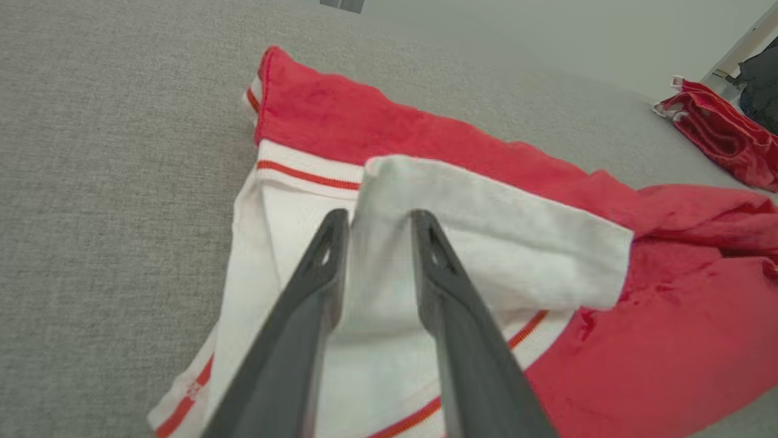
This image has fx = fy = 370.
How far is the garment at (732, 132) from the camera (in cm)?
39.0
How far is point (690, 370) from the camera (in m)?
0.16
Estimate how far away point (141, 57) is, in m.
0.20
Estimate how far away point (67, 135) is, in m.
0.16
